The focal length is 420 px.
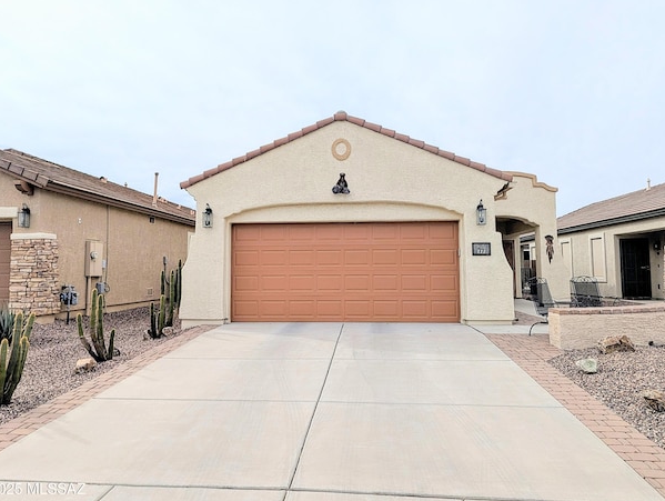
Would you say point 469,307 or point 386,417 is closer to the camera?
point 386,417

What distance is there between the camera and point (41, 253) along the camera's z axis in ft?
34.8

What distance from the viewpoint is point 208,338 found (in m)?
8.65

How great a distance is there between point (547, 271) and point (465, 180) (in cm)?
626

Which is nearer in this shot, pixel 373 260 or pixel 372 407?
pixel 372 407

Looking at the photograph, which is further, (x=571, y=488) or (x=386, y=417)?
(x=386, y=417)

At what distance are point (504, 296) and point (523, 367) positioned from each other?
3654 millimetres

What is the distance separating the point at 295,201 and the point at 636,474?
817 cm

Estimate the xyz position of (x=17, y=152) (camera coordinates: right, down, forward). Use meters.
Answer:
(-10.73, -3.33, 14.35)

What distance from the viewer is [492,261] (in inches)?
388

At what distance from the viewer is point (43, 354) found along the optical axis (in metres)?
7.75

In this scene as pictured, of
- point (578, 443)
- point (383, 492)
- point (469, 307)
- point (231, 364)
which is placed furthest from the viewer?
point (469, 307)

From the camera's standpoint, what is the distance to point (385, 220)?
10.2 metres

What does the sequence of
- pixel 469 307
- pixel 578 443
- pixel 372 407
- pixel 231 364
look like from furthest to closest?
pixel 469 307, pixel 231 364, pixel 372 407, pixel 578 443

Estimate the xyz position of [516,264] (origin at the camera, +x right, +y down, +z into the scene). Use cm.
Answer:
(821, 64, 1888)

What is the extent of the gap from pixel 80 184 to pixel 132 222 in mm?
2336

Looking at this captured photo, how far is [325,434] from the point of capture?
161 inches

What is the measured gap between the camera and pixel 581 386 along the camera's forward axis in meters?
5.56

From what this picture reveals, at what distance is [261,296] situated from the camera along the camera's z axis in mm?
10481

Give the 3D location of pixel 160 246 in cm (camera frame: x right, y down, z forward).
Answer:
(-657, -18, 1615)

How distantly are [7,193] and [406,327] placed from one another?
10.5 meters

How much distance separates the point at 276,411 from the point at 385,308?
5821 millimetres

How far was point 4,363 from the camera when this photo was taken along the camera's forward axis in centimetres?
494
